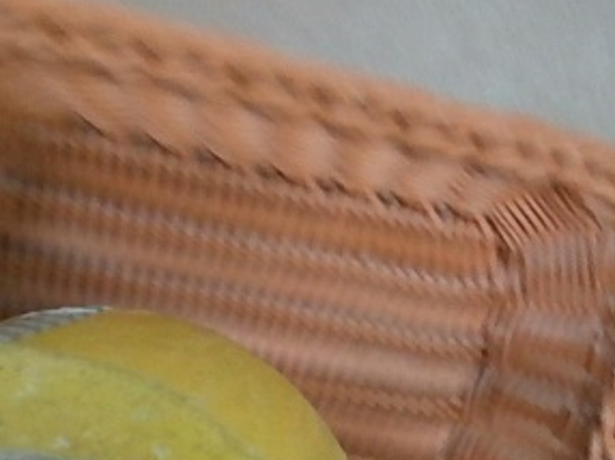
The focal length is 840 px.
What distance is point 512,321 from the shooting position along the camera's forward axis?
0.888 ft

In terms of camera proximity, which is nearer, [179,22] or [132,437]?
[132,437]

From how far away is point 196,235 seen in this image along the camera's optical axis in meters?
0.275

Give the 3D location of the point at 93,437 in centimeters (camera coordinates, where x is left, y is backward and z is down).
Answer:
(2.8, -11.1, 2.8)

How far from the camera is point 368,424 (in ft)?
0.936

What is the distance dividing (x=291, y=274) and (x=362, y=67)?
7.1 cm

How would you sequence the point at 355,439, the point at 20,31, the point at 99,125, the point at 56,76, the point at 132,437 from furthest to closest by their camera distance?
the point at 355,439 > the point at 99,125 > the point at 56,76 > the point at 20,31 > the point at 132,437

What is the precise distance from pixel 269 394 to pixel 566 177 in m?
0.121

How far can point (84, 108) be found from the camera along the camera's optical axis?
0.257 metres

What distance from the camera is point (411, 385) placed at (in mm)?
283

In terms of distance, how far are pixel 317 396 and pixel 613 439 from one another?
101mm

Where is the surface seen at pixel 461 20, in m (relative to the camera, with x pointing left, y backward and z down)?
(-0.050, -0.271, -0.067)

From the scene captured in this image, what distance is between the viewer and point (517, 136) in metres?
0.217

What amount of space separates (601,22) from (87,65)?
162mm

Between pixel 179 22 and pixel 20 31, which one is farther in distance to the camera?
pixel 179 22

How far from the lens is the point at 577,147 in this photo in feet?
0.715

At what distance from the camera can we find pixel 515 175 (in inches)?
8.97

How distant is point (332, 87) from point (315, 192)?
0.203ft

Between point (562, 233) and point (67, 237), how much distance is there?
0.512ft

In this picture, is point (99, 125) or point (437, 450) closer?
point (99, 125)

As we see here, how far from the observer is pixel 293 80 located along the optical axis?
0.216m

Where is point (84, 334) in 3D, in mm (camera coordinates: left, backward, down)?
(33, -127, 16)

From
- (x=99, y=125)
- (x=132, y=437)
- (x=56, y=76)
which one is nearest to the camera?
(x=132, y=437)
